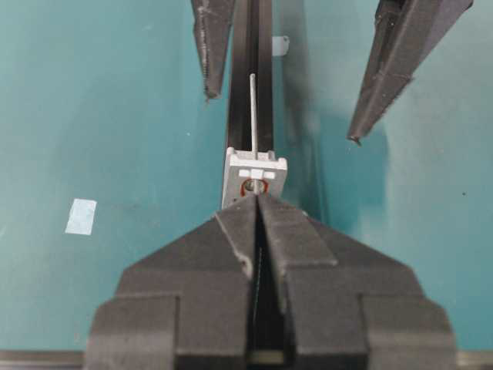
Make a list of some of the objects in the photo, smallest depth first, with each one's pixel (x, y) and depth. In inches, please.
- silver metal bracket: [242, 169]; 6.5 in
- white tape piece: [82, 213]; 8.7 in
- white tape piece: [280, 45]; 11.9 in

